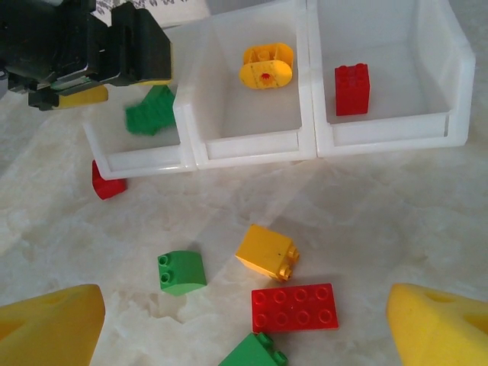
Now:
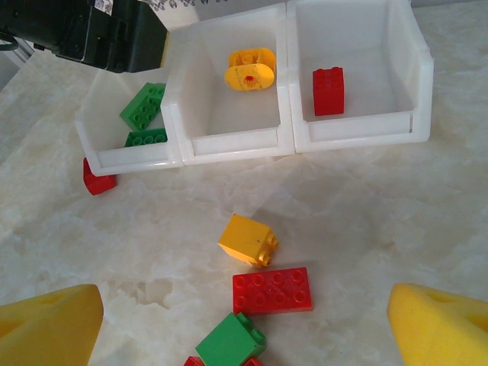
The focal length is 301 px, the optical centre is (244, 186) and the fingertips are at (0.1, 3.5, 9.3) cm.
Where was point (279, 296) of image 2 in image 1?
[303, 314]
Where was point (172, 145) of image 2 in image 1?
[185, 148]
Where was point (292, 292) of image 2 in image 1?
[316, 310]
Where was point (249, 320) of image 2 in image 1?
[271, 341]
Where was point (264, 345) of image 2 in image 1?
out of view
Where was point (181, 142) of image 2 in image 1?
[194, 146]
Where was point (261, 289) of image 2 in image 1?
[283, 306]
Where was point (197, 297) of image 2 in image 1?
[213, 312]
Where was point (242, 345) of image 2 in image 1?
out of view
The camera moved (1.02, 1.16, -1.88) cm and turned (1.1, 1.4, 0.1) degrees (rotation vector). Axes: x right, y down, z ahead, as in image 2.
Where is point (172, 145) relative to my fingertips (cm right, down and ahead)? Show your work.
In image 1: (185, 148)
Lens distortion: small
With the camera's turn undone = (185, 148) rotated by (-1.1, -1.4, -0.1) degrees = (177, 154)
Disparity in y = 154 - 145 = 9 px, too small to triangulate
Estimated depth: about 32.1 cm
Right of the camera = (x - centre x) * depth / focal length = (172 - 244) * 32.1 / 301 = -7.7 cm
Down from the camera = (y - centre y) * depth / focal length = (145 - 186) * 32.1 / 301 = -4.4 cm
From the fingertips = (right, down, depth) - fingertips = (-7.7, -4.4, 32.1) - (0.1, 3.5, 9.3) = (-7.8, -7.9, 22.8) cm
If I closed now, would that point be between the fingertips? no
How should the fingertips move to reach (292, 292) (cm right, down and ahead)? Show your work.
In image 1: (316, 310)
Lens distortion: small
With the camera's turn undone = (316, 310) rotated by (-1.1, -1.4, -0.1) degrees = (309, 316)
Disparity in y = 316 - 292 = 24 px
Pixels from centre = 316 - 186 = 130 px
Depth = (focal length * move down - pixels from centre * move ahead) / disparity = (301 * 1.16 - 130 * (-1.88)) / 24 = (349.16 - (-244.4)) / 24 = 593.56 / 24 = 24.7 cm
Right of the camera = (x - centre x) * depth / focal length = (292 - 244) * 24.7 / 301 = 3.9 cm
Down from the camera = (y - centre y) * depth / focal length = (292 - 186) * 24.7 / 301 = 8.7 cm
From the fingertips = (right, down, depth) - fingertips = (3.9, 8.7, 24.7) - (0.1, 3.5, 9.3) = (3.8, 5.2, 15.4) cm
If I closed now, would that point be between the fingertips? no
